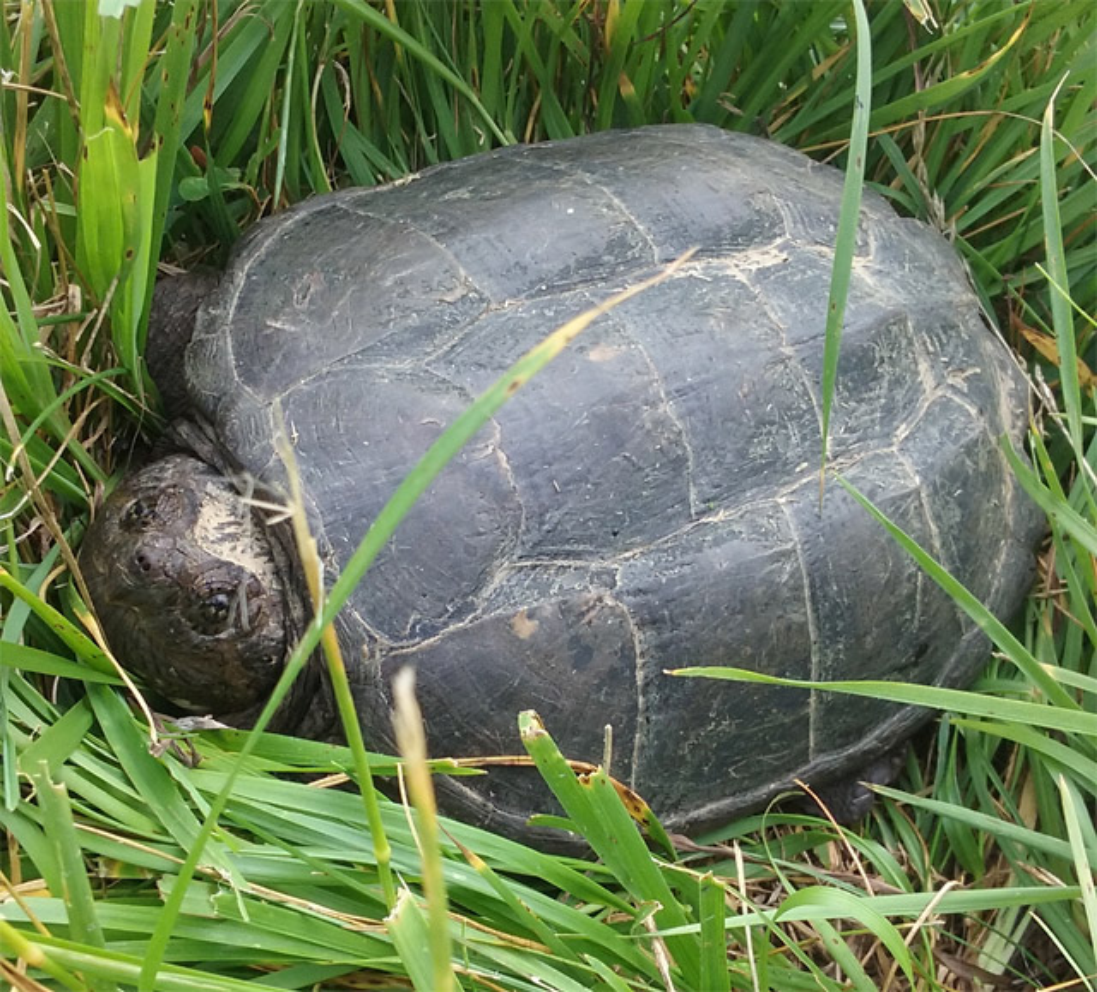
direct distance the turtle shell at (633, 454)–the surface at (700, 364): 3.9cm
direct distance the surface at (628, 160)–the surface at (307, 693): 22.3cm
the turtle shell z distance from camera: 51.9cm
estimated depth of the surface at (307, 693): 55.1cm
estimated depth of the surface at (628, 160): 58.3cm
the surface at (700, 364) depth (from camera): 52.9cm
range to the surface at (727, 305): 54.2cm
